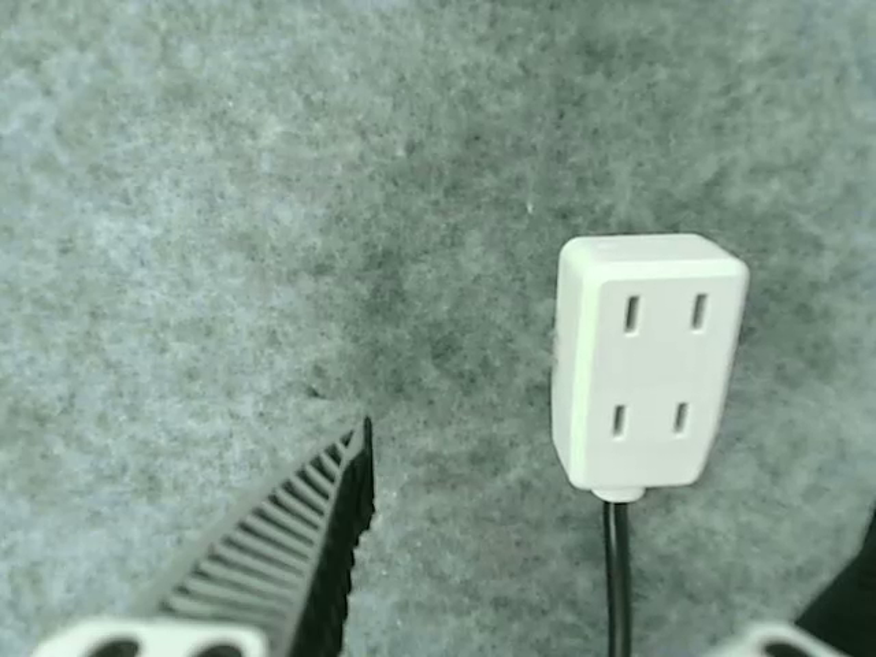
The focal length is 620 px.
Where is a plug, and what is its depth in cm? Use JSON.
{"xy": [649, 304], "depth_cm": 9.9}
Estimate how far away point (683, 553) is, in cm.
13.6
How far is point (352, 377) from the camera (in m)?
0.121
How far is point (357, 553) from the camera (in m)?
0.131
